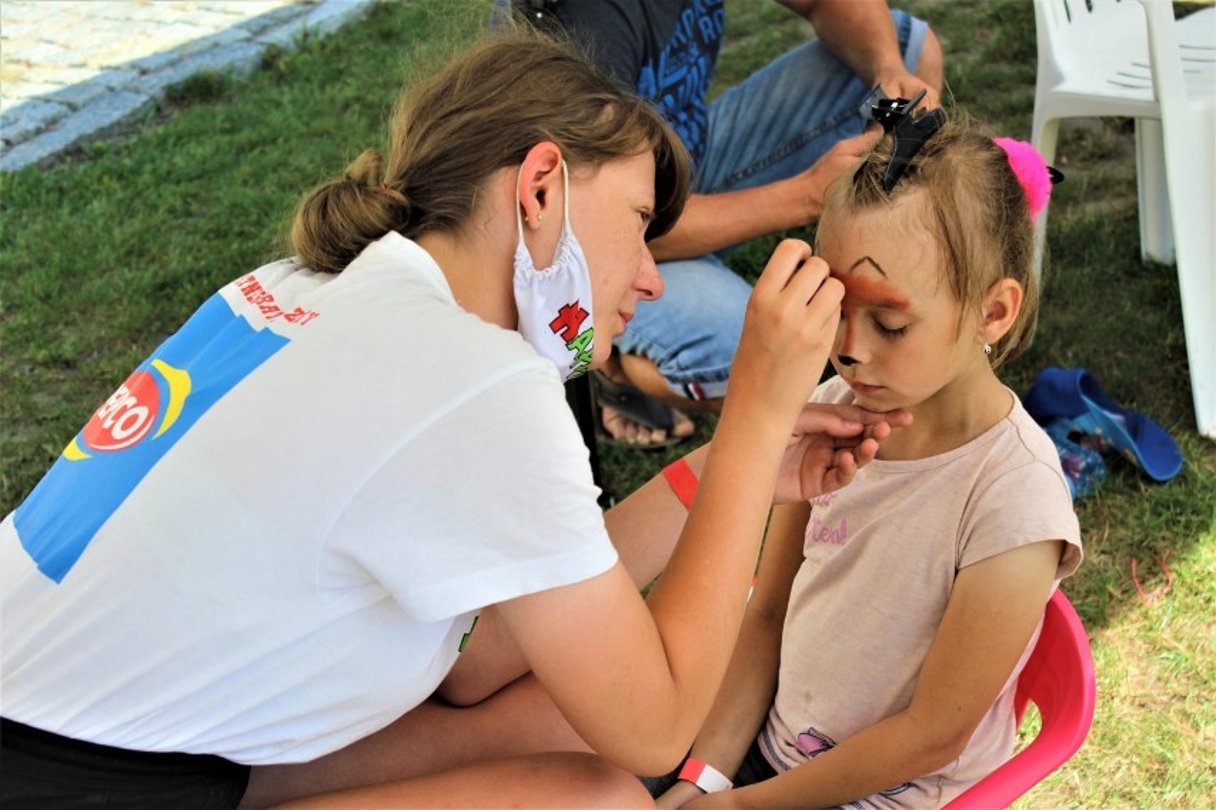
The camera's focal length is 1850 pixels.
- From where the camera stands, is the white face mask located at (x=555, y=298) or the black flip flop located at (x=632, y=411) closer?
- The white face mask
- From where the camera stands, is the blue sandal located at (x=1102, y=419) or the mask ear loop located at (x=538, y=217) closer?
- The mask ear loop
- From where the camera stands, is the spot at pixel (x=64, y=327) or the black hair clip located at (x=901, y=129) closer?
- The black hair clip located at (x=901, y=129)
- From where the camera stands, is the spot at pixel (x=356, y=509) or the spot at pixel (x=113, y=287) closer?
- The spot at pixel (x=356, y=509)
